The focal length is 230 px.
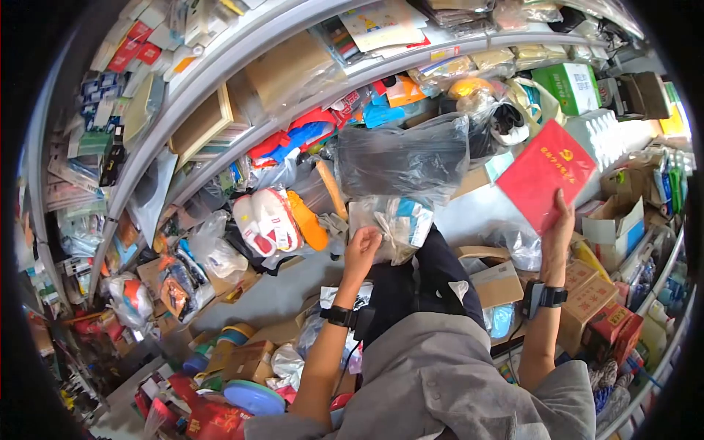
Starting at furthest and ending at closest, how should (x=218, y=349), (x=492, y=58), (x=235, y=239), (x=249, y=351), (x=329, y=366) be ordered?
(x=218, y=349), (x=249, y=351), (x=235, y=239), (x=492, y=58), (x=329, y=366)

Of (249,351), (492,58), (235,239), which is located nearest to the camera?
(492,58)

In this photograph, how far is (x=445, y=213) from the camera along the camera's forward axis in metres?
1.245

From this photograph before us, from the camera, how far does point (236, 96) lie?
1.608 ft

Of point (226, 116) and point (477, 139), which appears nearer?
point (226, 116)

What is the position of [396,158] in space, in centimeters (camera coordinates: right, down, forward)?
(13.0, -23.1, 72.3)

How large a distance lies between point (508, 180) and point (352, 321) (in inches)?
15.93

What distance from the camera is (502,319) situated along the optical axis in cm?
72.4

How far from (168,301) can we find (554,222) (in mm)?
1327

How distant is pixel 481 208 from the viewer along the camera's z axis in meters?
1.180

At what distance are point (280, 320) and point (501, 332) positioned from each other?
1356 millimetres

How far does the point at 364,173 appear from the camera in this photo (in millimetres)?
799

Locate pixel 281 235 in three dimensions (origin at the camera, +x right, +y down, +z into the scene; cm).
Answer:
(-26.9, 2.8, 76.2)

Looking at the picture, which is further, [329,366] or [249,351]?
[249,351]

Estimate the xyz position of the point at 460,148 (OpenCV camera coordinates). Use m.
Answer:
(0.314, -0.241, 0.610)

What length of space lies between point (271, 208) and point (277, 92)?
416 mm

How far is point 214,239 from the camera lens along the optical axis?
2.435 feet

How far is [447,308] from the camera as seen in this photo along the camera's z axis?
1.483 feet

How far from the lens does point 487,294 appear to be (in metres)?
0.683

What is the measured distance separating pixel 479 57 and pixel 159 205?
3.672 feet

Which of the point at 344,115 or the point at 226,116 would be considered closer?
the point at 226,116

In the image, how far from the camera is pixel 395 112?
737mm

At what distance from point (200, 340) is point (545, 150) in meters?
2.410
